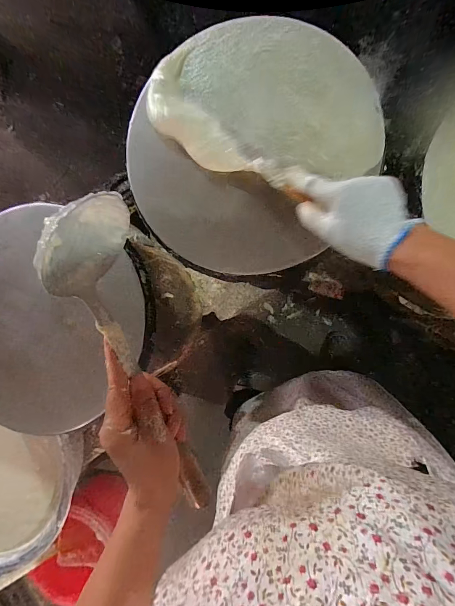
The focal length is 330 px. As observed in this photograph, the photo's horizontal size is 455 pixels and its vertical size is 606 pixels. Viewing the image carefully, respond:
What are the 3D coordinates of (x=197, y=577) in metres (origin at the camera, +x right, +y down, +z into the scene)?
(-0.020, 0.190, 0.228)

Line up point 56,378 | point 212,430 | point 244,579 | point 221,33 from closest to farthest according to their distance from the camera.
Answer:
point 244,579 → point 221,33 → point 56,378 → point 212,430

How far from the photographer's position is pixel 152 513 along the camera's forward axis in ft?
1.02

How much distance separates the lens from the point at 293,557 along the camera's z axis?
207 mm

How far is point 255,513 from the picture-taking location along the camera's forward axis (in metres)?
0.26

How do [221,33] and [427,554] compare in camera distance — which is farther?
[221,33]

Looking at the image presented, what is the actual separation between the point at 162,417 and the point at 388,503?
0.653 ft

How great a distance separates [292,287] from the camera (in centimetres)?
131.4

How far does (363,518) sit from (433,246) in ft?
0.84

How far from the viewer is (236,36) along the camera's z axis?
501 millimetres

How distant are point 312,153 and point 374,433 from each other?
41.3 centimetres

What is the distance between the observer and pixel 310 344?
4.591 ft

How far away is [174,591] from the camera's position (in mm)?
235

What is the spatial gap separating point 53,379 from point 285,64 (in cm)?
64.9

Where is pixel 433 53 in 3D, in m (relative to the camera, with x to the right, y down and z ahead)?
(0.444, -0.537, 0.711)

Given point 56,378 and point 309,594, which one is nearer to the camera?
point 309,594

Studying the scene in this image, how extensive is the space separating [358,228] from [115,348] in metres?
0.29

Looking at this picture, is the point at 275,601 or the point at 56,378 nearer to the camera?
the point at 275,601

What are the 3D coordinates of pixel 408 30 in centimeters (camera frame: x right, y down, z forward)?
(39.4, -59.3, 71.9)

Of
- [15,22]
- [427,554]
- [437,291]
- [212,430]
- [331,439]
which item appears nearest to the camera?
[427,554]

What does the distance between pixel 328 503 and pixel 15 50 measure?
2120mm

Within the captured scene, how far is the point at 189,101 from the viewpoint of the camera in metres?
0.50

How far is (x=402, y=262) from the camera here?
0.35m
